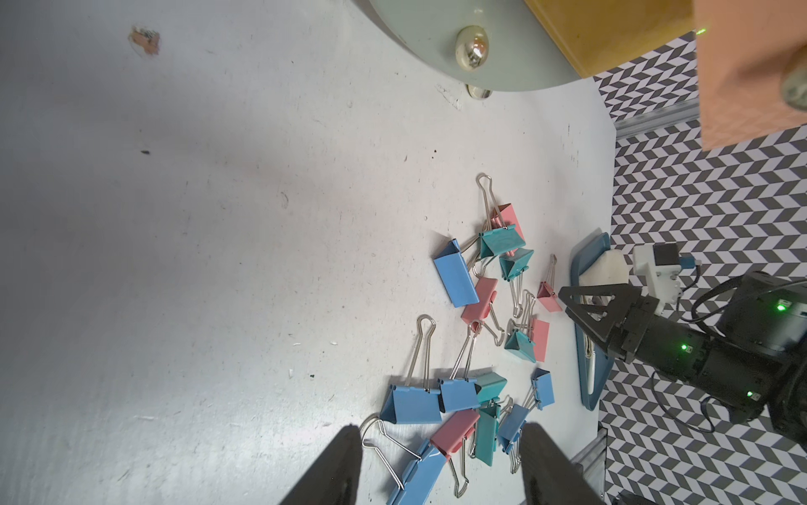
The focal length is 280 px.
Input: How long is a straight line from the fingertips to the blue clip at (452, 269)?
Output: About 16.3 cm
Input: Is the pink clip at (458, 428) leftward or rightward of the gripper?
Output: Right
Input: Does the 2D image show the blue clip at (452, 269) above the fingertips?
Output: Yes
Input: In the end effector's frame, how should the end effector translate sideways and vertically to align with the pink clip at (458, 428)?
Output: 3.0 cm to the right; 15.5 cm down
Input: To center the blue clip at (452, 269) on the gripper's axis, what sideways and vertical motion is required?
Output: 2.4 cm to the right; 2.4 cm down
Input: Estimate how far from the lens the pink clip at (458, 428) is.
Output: About 26.5 cm
